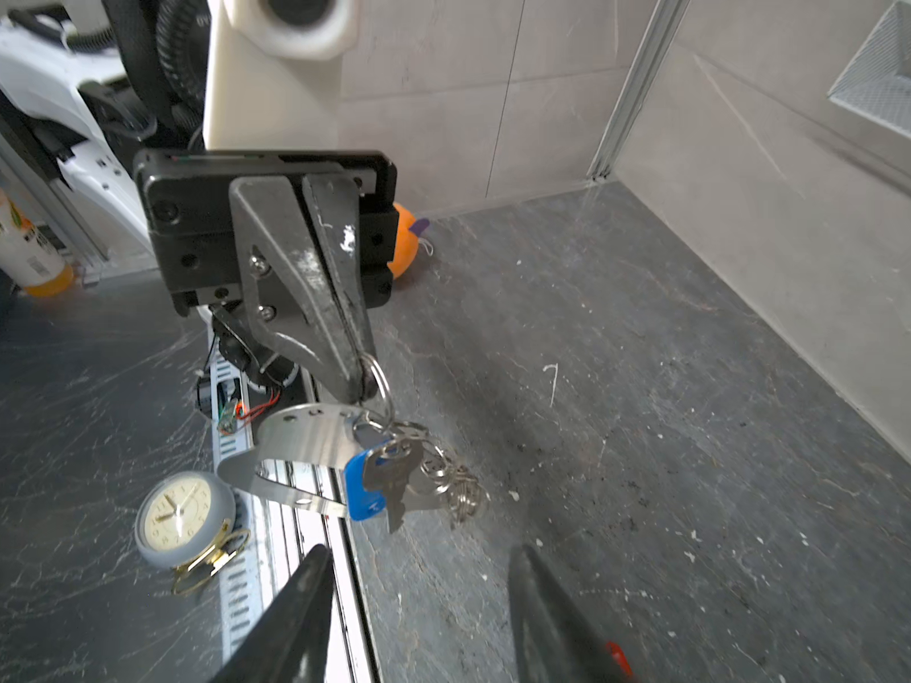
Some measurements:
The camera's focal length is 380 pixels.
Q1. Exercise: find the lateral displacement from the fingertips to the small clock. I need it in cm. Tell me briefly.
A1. Should be 22.7 cm left.

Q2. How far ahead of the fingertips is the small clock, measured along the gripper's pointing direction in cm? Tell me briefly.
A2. Close to 19.7 cm.

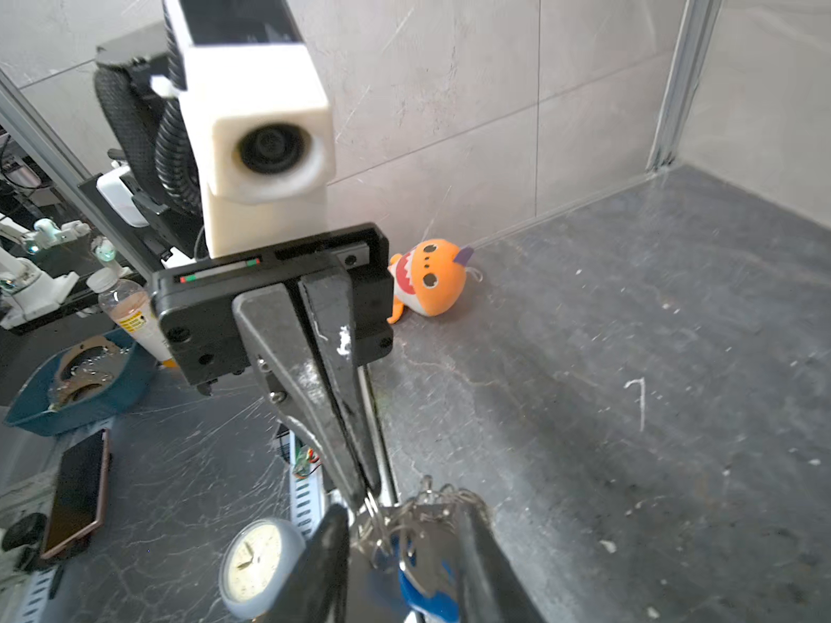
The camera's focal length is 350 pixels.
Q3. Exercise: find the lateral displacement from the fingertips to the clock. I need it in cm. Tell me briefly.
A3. Should be 14.4 cm left.

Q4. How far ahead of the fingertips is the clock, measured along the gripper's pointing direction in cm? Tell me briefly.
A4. Close to 17.4 cm.

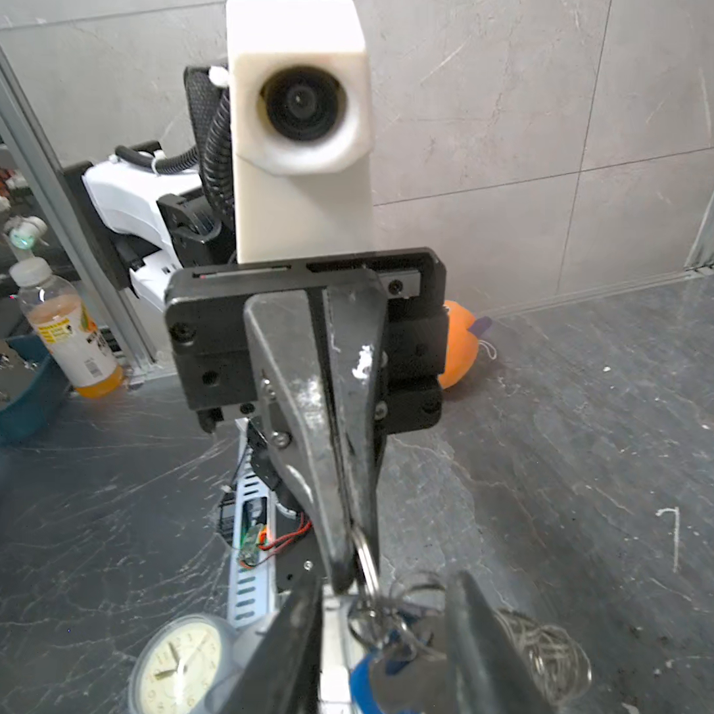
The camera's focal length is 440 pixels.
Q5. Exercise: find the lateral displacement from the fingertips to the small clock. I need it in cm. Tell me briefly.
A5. Should be 15.9 cm left.

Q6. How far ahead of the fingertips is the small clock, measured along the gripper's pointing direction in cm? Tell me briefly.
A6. Close to 13.6 cm.

